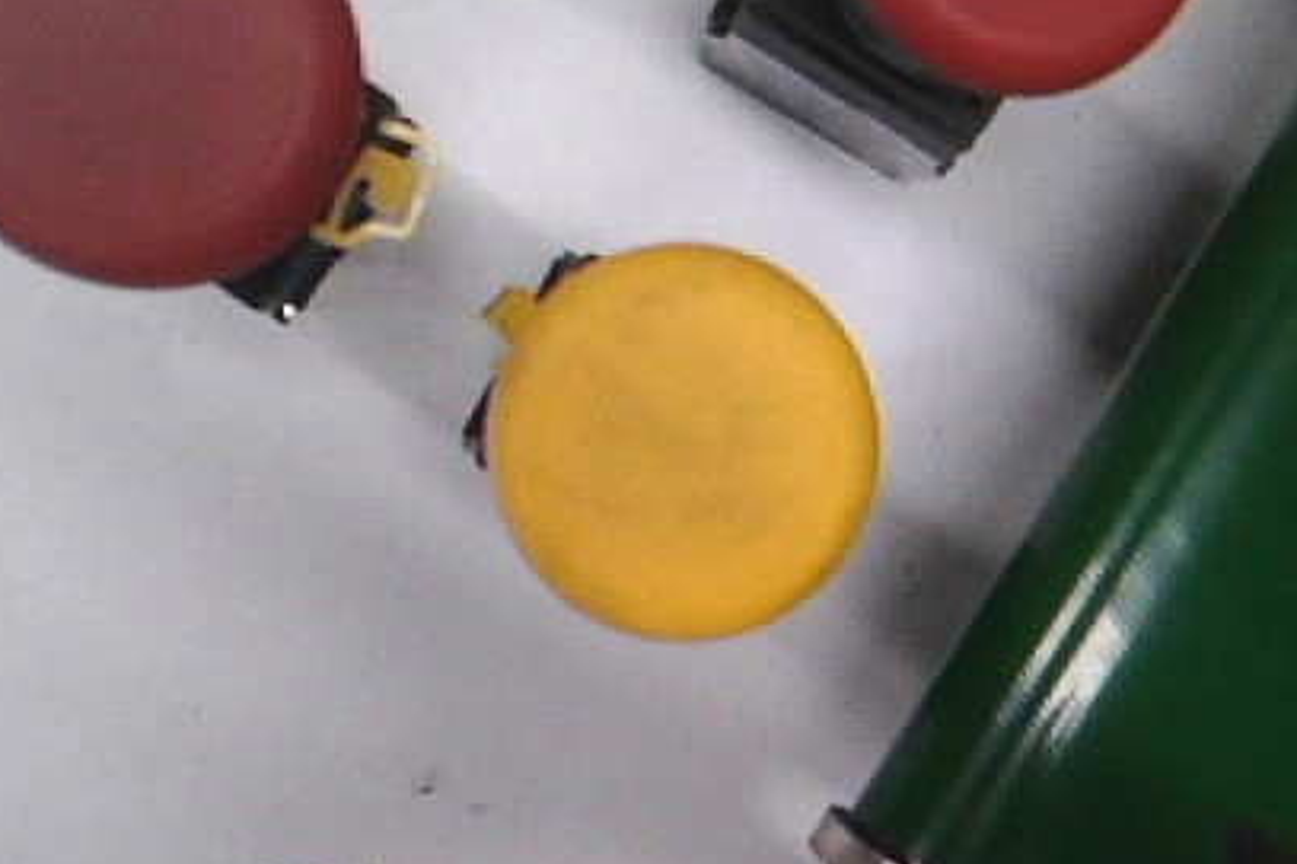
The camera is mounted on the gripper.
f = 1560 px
From the camera's viewpoint, on which side of the red push button located at (1018,4) is the yellow button located at (683,412) not located: right or left?
right

Is more or less of the red push button located at (1018,4) found on the photo's left half than on its right half?
less

